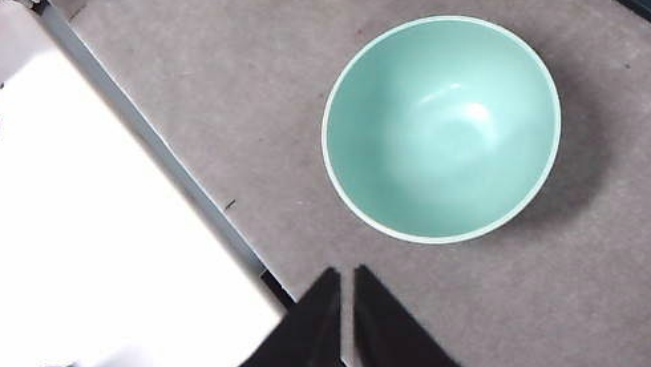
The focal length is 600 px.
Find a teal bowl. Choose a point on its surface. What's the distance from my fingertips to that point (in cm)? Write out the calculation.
Where the fingertips would meet: pixel (348, 287), depth ≈ 12.3 cm
Teal bowl: pixel (441, 124), depth ≈ 35.6 cm
Forward = object depth − fingertip depth = 35.6 − 12.3 = 23.3 cm
Right of the fingertips ≈ 5.7 cm
Down from the fingertips ≈ -4.1 cm
Total distance = √(forward² + right² + down²) = √(23.3² + 5.7² + (-4.1)²) = 24.3 cm
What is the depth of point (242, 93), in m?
0.408
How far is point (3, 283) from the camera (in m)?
0.421
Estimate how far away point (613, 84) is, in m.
0.333
